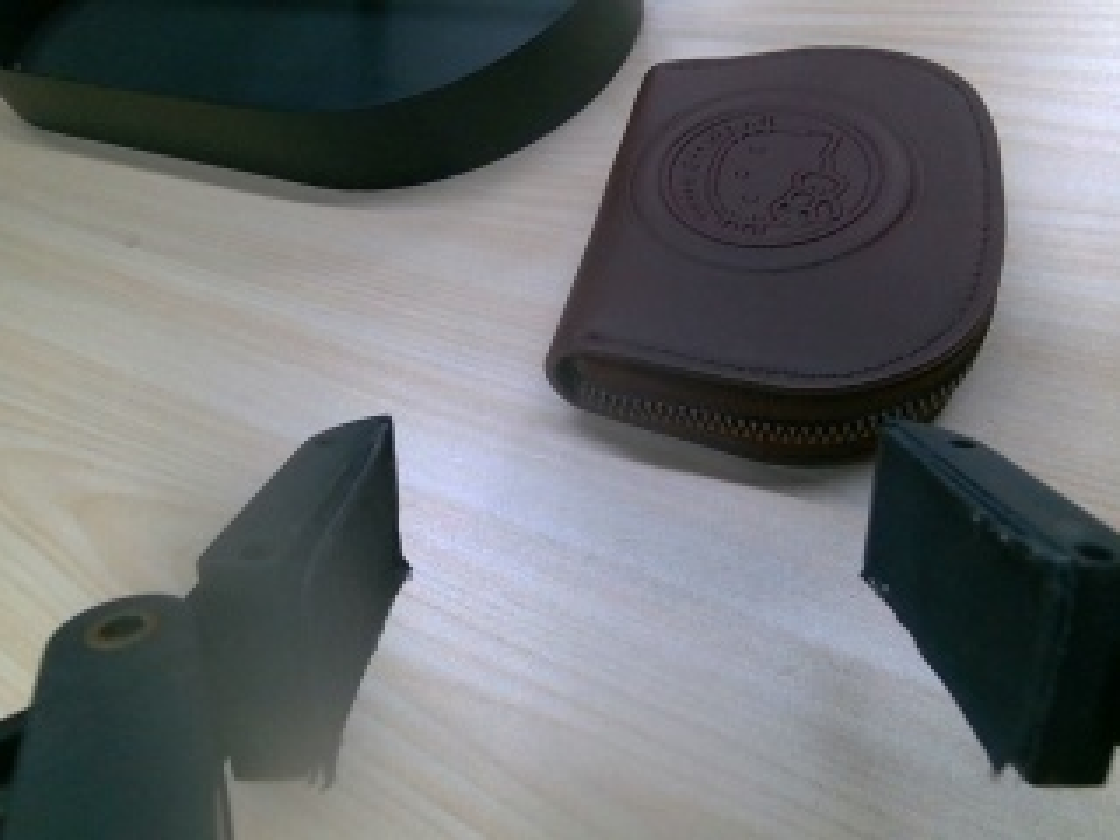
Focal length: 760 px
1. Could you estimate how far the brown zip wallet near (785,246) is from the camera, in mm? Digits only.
156
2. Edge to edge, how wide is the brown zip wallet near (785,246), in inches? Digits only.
3.4
